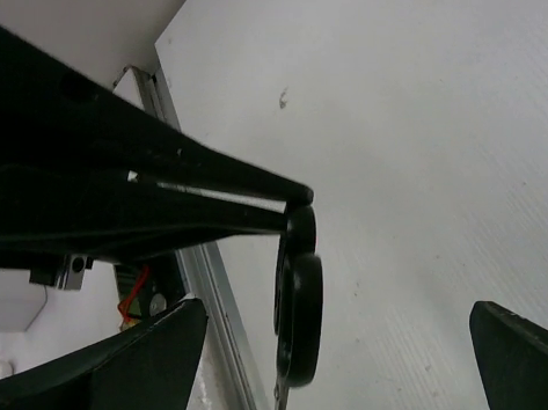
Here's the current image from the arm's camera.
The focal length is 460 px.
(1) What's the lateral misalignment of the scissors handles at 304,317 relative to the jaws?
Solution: left 0.009 metres
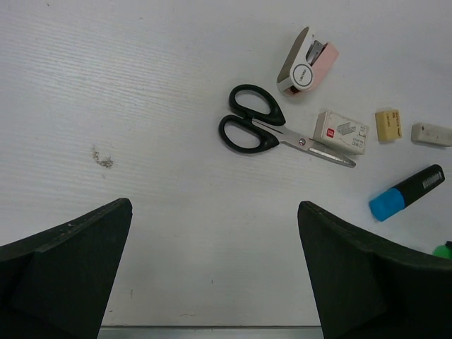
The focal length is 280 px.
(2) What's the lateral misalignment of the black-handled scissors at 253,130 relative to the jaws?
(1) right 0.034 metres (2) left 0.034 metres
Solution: (1)
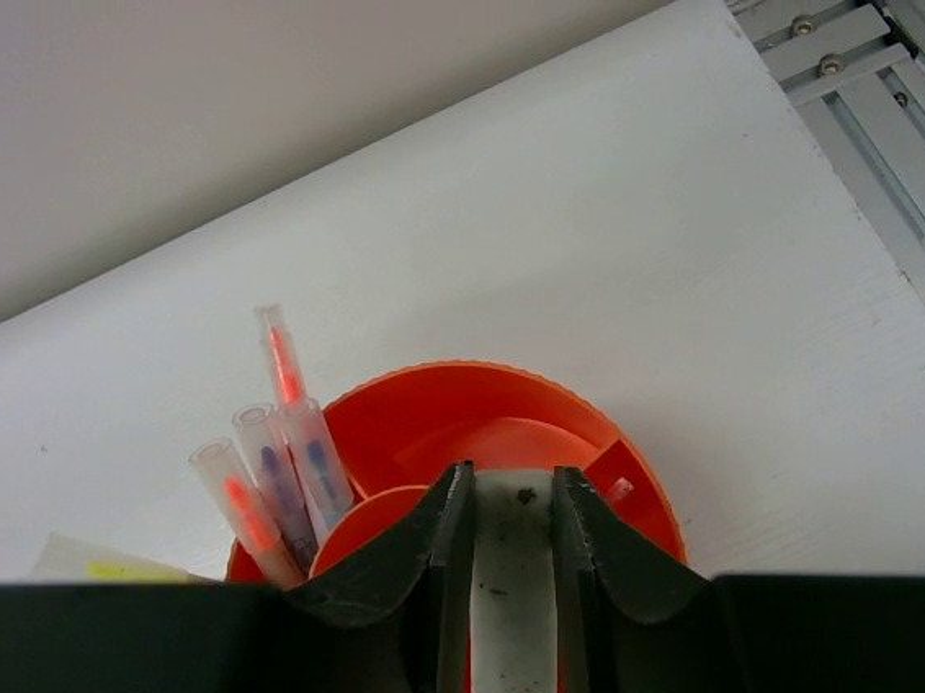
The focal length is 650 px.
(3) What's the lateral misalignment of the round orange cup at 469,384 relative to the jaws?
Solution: left 0.017 metres
